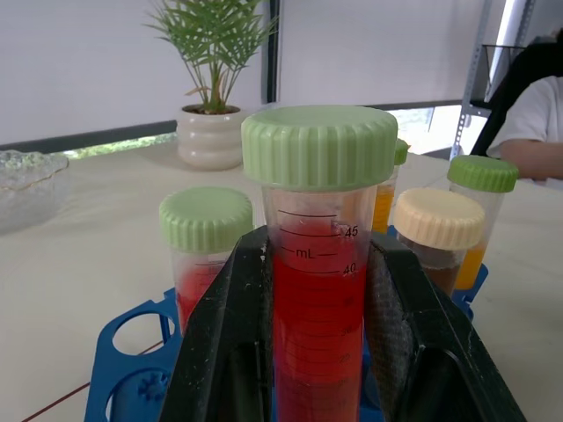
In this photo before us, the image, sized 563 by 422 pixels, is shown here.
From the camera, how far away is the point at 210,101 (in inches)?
19.80

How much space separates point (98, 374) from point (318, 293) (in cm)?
12.2

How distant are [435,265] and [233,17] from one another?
1.366 feet

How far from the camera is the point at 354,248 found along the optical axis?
3.03 inches

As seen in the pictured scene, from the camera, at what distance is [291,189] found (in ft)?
0.219

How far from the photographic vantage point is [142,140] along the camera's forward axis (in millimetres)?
751

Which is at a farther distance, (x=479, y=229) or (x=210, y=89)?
(x=210, y=89)

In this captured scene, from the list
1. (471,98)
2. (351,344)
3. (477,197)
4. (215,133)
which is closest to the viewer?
(351,344)

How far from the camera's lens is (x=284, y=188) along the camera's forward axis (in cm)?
6.7

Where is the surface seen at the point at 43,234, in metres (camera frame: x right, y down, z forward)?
(-0.230, 0.022, 0.332)

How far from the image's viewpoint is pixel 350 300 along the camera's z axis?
0.268ft

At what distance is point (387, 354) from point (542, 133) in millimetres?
954

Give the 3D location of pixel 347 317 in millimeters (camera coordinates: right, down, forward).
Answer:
(16, 25, 83)

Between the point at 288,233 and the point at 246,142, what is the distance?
0.022 meters

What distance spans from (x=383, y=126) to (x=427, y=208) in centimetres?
8.1

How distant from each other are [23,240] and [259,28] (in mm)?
367

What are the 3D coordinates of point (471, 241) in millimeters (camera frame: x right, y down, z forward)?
(74, 11, 134)

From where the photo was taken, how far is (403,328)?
0.062 meters

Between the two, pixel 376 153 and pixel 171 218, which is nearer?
pixel 376 153

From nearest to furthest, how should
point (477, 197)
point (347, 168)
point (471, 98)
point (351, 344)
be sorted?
point (347, 168) < point (351, 344) < point (477, 197) < point (471, 98)

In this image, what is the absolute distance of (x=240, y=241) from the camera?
0.083 meters

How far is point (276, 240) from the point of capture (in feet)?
0.264
